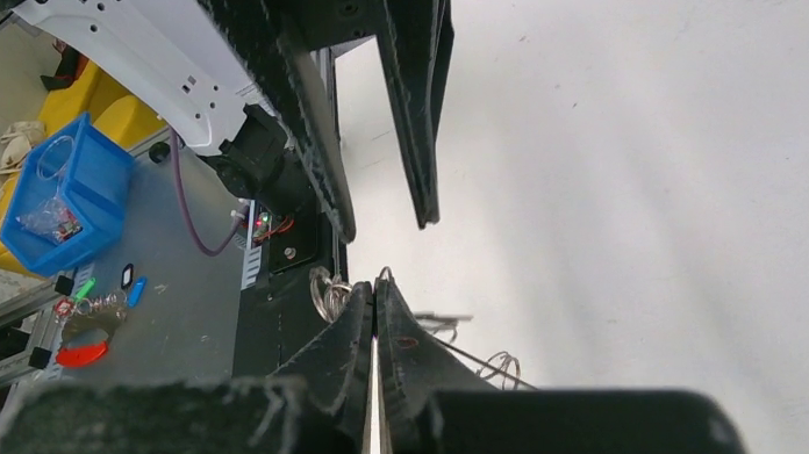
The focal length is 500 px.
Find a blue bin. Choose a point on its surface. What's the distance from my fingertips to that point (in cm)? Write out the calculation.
Where the fingertips would meet: at (376, 292), depth ≈ 14.9 cm
Blue bin: at (73, 193), depth ≈ 76.8 cm
Ahead = object depth − fingertip depth = 76.8 − 14.9 = 61.9 cm
Right of the fingertips ≈ -47.2 cm
Down from the fingertips ≈ -7.8 cm
Straight-line distance = √(ahead² + right² + down²) = √(61.9² + (-47.2)² + (-7.8)²) = 78.2 cm
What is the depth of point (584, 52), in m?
0.528
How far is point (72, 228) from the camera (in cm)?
84.4
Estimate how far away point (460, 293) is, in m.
0.457
